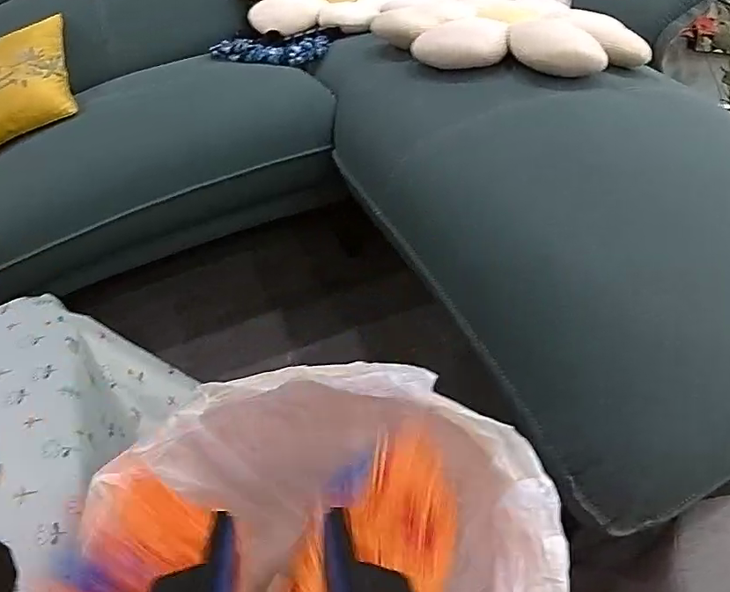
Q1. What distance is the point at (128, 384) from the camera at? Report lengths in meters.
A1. 0.460

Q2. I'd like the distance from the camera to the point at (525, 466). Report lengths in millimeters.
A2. 268

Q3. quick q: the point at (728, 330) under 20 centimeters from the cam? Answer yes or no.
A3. no

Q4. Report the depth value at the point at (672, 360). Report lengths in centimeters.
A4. 42.6

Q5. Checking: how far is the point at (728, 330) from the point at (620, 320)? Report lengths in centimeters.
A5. 12.4

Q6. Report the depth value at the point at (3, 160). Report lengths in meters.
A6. 0.820

